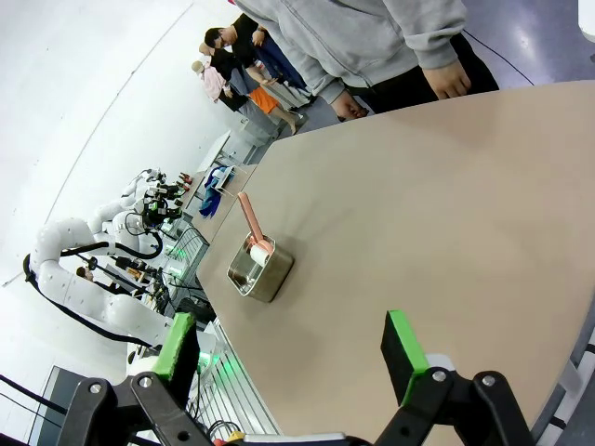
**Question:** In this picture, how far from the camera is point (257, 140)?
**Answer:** About 4711 mm

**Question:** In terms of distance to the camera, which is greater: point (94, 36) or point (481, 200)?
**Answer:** Point (94, 36)

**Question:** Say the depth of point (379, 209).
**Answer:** About 531 mm

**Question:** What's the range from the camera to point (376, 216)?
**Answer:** About 531 mm

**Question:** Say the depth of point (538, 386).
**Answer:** About 214 mm

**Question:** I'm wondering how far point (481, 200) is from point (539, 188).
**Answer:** About 79 mm

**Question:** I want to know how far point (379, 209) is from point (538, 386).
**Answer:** About 366 mm

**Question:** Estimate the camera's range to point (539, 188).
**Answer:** About 305 mm

